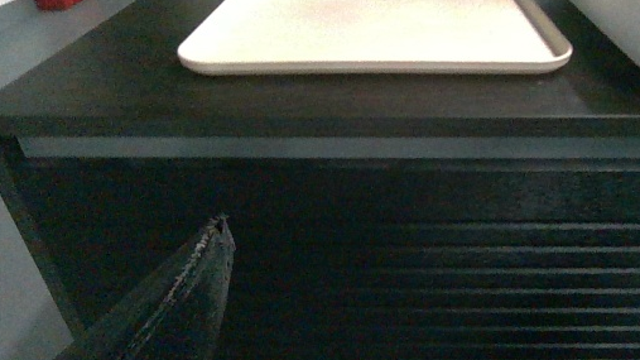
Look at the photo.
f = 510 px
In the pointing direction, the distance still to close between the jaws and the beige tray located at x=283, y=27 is 38.3 centimeters.
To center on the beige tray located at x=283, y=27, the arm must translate left.
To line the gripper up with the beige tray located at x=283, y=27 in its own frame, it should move 10.9 centimeters to the left and 9.1 centimeters down.
